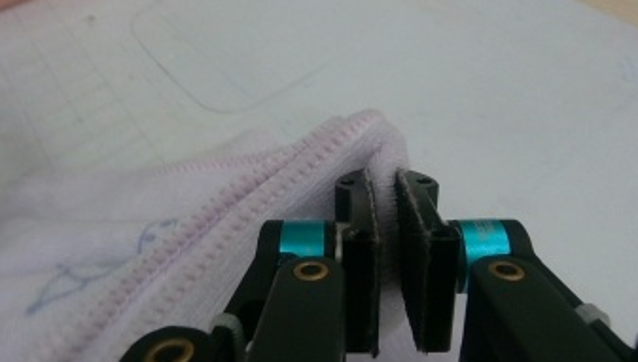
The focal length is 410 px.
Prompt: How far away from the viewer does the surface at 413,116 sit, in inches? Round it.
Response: Around 8 inches

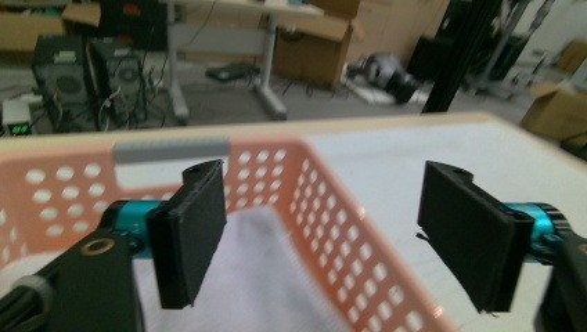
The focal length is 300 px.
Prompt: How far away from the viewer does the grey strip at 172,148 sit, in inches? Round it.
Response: Around 9 inches

